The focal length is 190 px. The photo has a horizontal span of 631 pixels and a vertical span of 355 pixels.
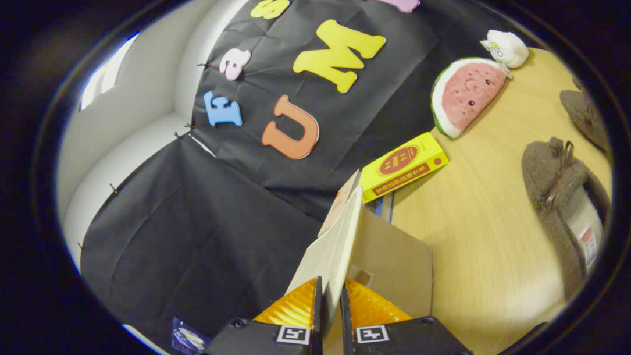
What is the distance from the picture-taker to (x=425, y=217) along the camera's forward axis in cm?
35.4

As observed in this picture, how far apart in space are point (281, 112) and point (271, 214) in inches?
24.85

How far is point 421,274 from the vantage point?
196 millimetres

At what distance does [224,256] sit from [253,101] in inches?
36.94

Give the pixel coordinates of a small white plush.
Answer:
(506, 48)

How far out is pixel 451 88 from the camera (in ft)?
1.025

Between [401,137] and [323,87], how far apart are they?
0.422 meters

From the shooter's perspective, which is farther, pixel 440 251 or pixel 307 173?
pixel 307 173

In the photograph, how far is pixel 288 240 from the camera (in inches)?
38.13

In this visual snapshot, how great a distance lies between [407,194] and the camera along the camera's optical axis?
0.485m

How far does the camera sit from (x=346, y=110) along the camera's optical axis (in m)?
0.755

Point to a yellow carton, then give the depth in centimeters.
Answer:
(404, 166), 43.4 centimeters

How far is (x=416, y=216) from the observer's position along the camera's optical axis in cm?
39.2

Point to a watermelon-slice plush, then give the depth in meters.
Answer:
(465, 93), 0.291 meters

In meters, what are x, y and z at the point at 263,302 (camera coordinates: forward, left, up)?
(0.723, 0.298, -0.722)

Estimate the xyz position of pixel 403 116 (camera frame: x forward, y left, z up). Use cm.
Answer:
(66.9, -35.1, 29.5)

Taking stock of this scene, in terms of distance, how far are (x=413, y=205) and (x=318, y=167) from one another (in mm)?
604

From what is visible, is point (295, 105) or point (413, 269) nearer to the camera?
point (413, 269)

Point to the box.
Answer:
(395,265)

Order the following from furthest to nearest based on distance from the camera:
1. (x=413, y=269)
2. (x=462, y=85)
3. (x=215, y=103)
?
(x=215, y=103)
(x=462, y=85)
(x=413, y=269)

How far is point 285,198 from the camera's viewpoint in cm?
110.8

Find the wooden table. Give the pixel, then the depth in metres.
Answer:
(482,230), 0.188 metres
